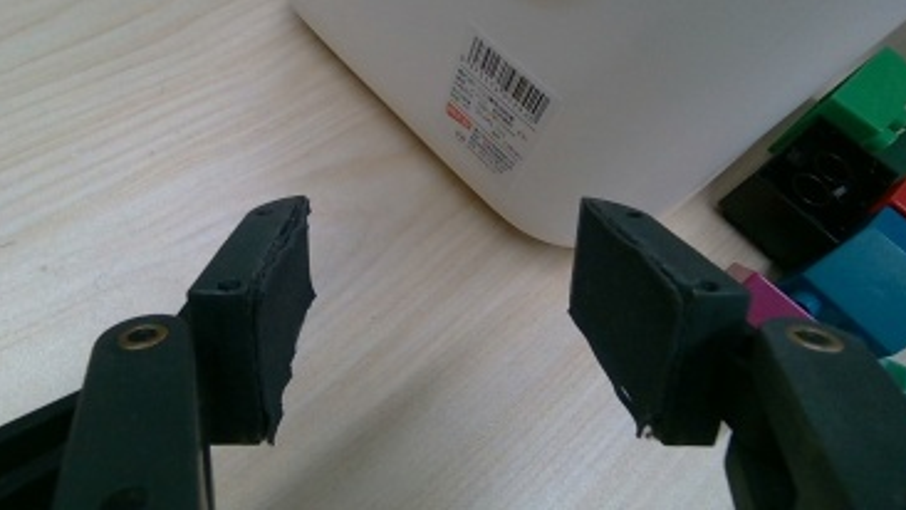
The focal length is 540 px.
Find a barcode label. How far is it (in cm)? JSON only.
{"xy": [488, 60], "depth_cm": 13.0}
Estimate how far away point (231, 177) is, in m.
0.174
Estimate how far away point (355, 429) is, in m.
0.141
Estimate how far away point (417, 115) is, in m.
0.171
